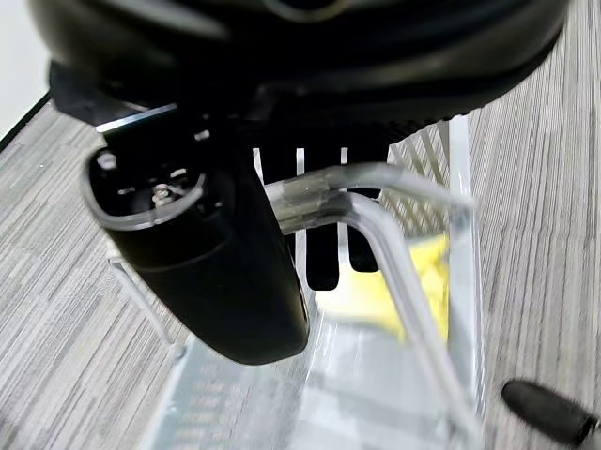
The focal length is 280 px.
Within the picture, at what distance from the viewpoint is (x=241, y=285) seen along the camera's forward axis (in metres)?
0.064

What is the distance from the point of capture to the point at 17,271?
1.207 meters

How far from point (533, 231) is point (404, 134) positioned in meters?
0.752

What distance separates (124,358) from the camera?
80.0cm

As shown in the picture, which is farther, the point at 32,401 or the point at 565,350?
the point at 32,401

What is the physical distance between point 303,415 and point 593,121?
0.994m

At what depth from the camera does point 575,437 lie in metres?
0.447

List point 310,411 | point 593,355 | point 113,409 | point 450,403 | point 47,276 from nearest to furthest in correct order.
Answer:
point 450,403 → point 310,411 → point 593,355 → point 113,409 → point 47,276

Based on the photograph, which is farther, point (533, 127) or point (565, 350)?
point (533, 127)

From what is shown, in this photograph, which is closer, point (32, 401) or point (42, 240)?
point (32, 401)

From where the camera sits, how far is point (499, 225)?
0.665 meters

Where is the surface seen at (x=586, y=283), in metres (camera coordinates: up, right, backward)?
(-0.099, 0.565, -0.552)

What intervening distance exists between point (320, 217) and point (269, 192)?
0.061 ft

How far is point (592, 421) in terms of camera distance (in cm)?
45.1

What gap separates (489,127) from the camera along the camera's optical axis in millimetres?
818

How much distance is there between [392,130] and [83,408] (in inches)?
41.19

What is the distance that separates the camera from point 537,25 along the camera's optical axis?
4.7 cm

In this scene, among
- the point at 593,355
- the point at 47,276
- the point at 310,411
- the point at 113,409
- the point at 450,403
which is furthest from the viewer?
the point at 47,276

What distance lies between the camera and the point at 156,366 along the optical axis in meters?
0.754

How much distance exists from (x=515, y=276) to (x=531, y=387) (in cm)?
21.5

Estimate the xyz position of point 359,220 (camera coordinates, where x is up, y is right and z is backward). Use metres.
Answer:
(0.004, 0.019, -0.092)

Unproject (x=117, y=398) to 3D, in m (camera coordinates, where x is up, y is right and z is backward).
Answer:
(-0.434, -0.478, -0.739)

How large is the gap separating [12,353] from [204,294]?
1.365 meters
